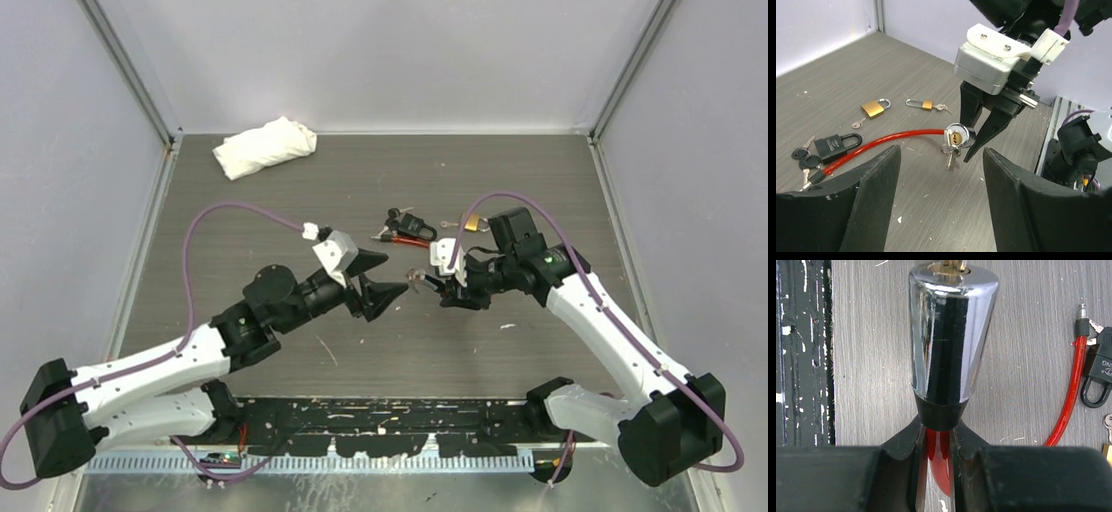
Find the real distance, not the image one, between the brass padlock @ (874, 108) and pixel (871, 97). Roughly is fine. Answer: About 66 mm.
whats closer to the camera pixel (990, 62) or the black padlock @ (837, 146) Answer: Pixel (990, 62).
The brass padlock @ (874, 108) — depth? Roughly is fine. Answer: About 509 mm.
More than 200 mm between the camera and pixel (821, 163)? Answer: Yes.
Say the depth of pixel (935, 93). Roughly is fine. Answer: About 605 mm.
